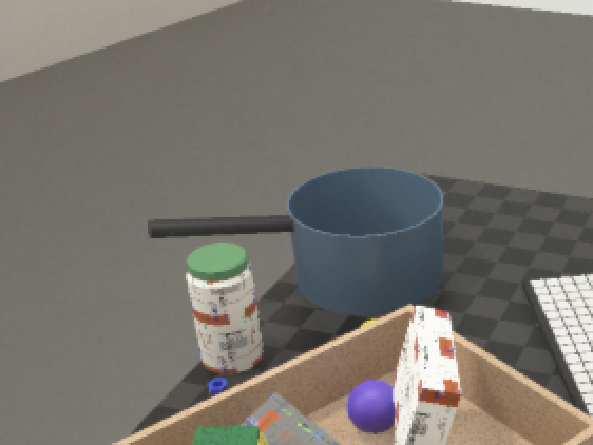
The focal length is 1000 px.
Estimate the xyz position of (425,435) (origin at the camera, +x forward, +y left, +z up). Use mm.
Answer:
(914, -116, -196)

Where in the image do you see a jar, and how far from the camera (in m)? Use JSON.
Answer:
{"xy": [224, 308], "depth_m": 1.151}

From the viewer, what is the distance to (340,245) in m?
1.24

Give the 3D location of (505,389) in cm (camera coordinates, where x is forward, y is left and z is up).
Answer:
(103.1, -21.5, -17.5)

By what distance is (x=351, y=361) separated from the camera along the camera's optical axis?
1.12 metres

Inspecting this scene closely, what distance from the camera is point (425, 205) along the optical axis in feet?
4.50

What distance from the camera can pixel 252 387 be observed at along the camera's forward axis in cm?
105.1

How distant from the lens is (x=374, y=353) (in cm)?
113.5

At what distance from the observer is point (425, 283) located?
1286mm

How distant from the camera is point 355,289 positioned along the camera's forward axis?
126.3 cm

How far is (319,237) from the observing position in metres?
1.25
